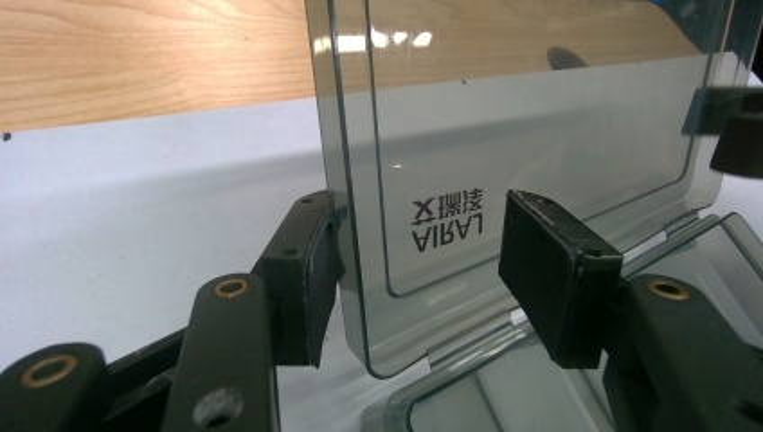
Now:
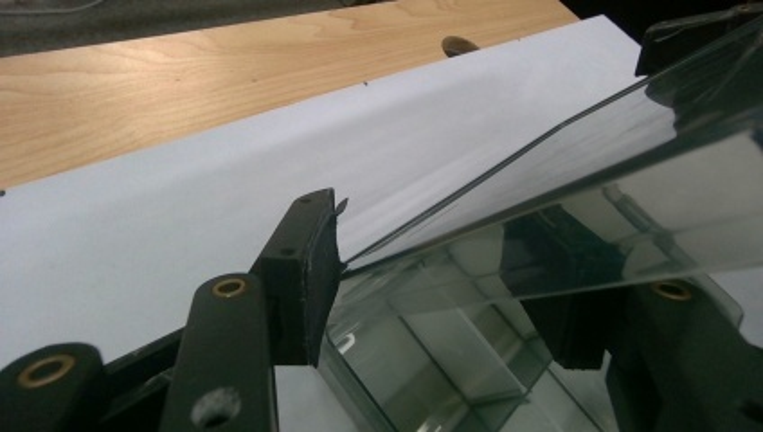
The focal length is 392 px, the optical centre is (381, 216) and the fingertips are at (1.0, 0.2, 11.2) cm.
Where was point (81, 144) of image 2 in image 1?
[121, 94]
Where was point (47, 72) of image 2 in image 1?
[103, 4]
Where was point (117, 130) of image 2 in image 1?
[166, 85]
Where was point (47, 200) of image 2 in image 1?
[60, 156]
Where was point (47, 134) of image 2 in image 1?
[85, 74]
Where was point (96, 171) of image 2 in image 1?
[127, 130]
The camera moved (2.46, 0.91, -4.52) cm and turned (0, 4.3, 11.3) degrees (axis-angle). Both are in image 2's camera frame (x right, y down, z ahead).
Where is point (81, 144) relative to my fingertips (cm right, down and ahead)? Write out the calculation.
Same point in image 1: (121, 94)
Lens distortion: small
With the camera's turn undone = (121, 94) rotated by (0, -4.3, -11.3) degrees = (56, 146)
Shift in x = 56 - 81 = -25 px
Pixels from centre = 56 - 381 = -325 px
Depth = (focal length * move right - pixels from centre * move ahead) / shift = (392 * 2.46 - (-325) * (-4.52)) / (-25) = (964.32 - 1469) / (-25) = -504.68 / (-25) = 20.2 cm
Right of the camera = (x - centre x) * depth / focal length = (81 - 381) * 20.2 / 392 = -15.5 cm
Down from the camera = (y - centre y) * depth / focal length = (144 - 216) * 20.2 / 392 = -3.7 cm
From the fingertips = (right, down, depth) - fingertips = (-15.5, -3.7, 20.2) - (1.0, 0.2, 11.2) = (-16.5, -3.9, 9.0) cm
Would the fingertips close on that exact spot? no
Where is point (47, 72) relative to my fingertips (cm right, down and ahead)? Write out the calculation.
Same point in image 1: (103, 4)
Lens distortion: small
With the camera's turn undone = (103, 4) rotated by (0, -4.3, -11.3) degrees = (17, 56)
Shift in x = 17 - 47 = -30 px
Pixels from centre = 17 - 381 = -364 px
Depth = (focal length * move right - pixels from centre * move ahead) / shift = (392 * 2.46 - (-364) * (-4.52)) / (-30) = (964.32 - 1645.28) / (-30) = -680.96 / (-30) = 22.7 cm
Right of the camera ≈ -19.5 cm
Down from the camera ≈ -8.4 cm
From the fingertips = (right, down, depth) - fingertips = (-19.5, -8.4, 22.7) - (1.0, 0.2, 11.2) = (-20.5, -8.6, 11.5) cm
Would the fingertips close on that exact spot? no
